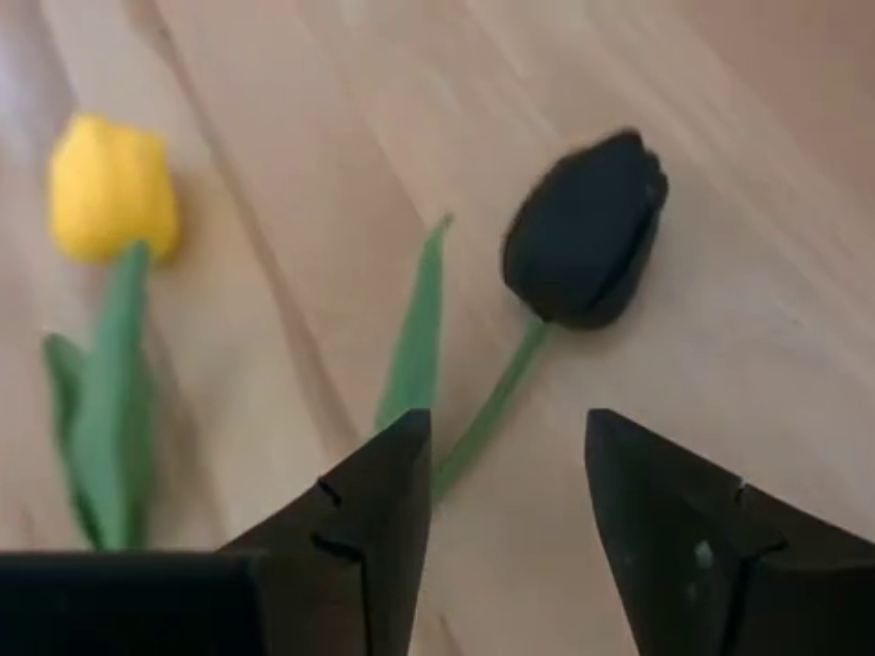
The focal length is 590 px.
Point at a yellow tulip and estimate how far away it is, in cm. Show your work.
Location: (110, 186)
Edge pixels: (110, 121), (117, 256)
Size in pixels = sqrt((117 - 110)^2 + (256 - 121)^2) = 135 px
Actual size: about 4.3 cm
Distance = focal length * actual size / size in pixels = 590 * 4.3 / 135 = 18.8 cm
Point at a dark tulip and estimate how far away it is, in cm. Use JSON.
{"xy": [586, 230], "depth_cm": 13.3}
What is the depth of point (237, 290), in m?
0.190
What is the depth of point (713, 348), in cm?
14.6
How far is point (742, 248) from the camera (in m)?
0.149
